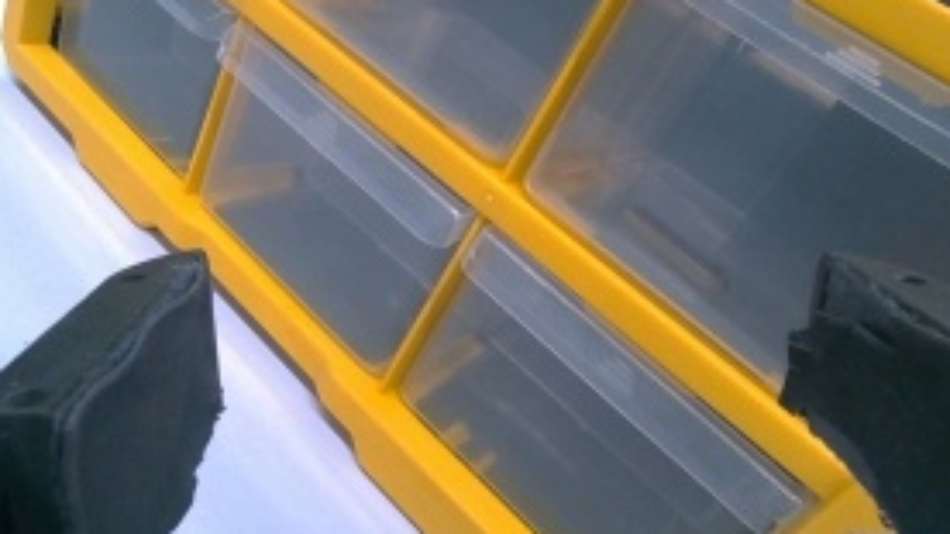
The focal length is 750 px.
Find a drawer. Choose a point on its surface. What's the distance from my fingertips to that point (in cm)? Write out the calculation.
Where the fingertips would meet: at (502, 284), depth ≈ 11.2 cm
Drawer: at (755, 149), depth ≈ 18.3 cm
Forward = object depth - fingertip depth = 18.3 - 11.2 = 7.1 cm
Right of the fingertips ≈ 6.8 cm
Down from the fingertips ≈ -2.9 cm
Straight-line distance = √(forward² + right² + down²) = √(7.1² + 6.8² + (-2.9)²) = 10.2 cm
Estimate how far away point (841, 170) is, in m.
0.173
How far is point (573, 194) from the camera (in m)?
0.213
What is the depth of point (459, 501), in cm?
24.7
